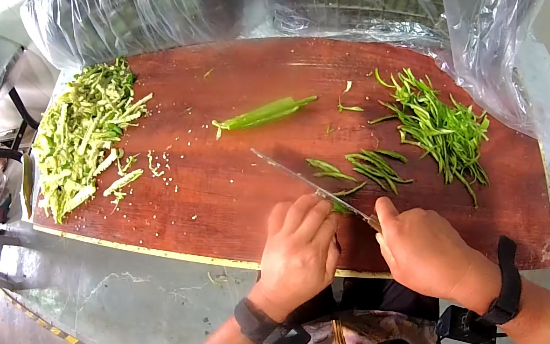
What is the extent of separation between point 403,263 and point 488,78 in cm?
32.1

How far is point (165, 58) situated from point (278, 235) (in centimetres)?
42.6

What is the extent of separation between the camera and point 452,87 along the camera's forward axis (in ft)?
1.33

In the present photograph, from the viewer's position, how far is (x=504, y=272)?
177 millimetres

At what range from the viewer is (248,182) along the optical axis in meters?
0.40

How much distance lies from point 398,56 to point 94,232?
1.976ft

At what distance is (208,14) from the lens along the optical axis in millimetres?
455

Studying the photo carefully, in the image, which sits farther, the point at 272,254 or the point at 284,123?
the point at 284,123

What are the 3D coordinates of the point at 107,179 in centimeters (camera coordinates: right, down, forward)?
(-28.6, 0.6, 43.2)

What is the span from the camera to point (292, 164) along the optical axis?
1.302 ft

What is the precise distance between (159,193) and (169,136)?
0.315 ft

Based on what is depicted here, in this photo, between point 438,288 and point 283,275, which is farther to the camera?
point 283,275

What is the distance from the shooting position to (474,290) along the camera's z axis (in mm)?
178

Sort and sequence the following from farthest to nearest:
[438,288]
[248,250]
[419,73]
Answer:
[419,73] → [248,250] → [438,288]

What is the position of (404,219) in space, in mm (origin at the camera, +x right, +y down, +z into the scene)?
(120, 42, 244)

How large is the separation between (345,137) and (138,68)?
435 mm

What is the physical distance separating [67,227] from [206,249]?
0.29 metres

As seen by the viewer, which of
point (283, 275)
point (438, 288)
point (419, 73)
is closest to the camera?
point (438, 288)

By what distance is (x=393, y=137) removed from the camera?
39.2 centimetres

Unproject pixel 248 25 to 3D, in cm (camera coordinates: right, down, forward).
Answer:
(-5.1, -28.3, 50.1)

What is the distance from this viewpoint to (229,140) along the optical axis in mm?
426

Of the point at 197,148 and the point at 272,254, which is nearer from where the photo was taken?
the point at 272,254

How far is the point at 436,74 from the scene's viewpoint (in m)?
0.42
